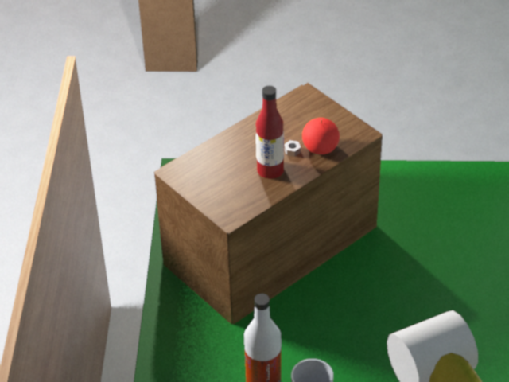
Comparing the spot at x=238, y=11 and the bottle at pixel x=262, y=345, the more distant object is the spot at x=238, y=11.
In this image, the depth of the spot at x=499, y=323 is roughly 301 centimetres.
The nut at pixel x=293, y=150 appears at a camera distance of 297 centimetres.
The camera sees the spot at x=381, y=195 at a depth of 331 centimetres.
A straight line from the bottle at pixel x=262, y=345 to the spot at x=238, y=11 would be 237 centimetres long.
